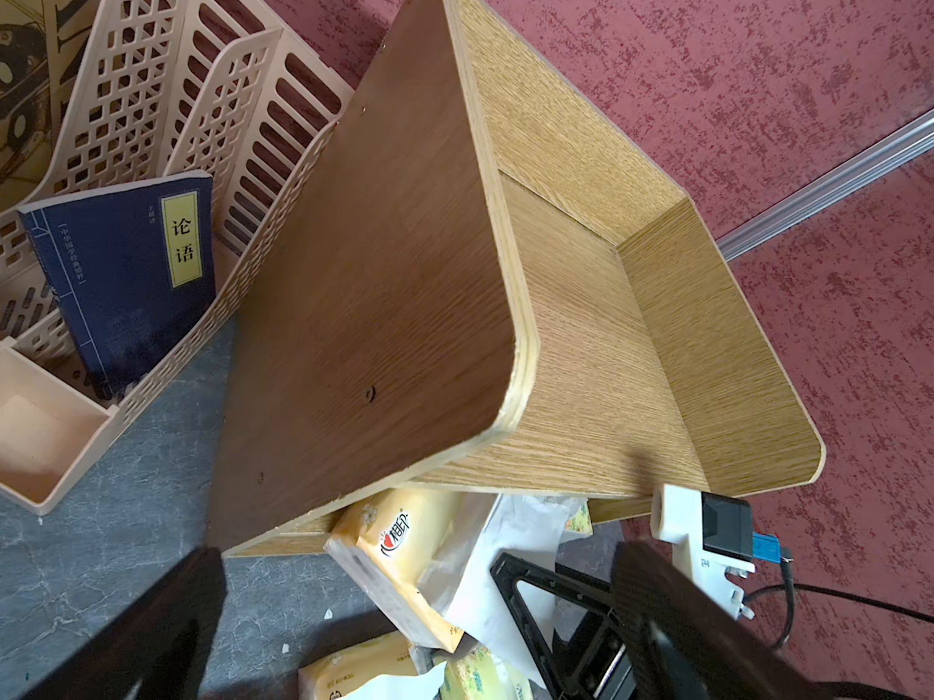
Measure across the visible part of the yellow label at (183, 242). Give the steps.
True size: about 8.4 cm
Opposite edges: (178, 194), (188, 281)
Apparent size = sqrt((188 - 178)^2 + (281 - 194)^2) = 88 px
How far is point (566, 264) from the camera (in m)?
0.35
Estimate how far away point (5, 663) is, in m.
0.29
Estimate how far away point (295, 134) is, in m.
0.40
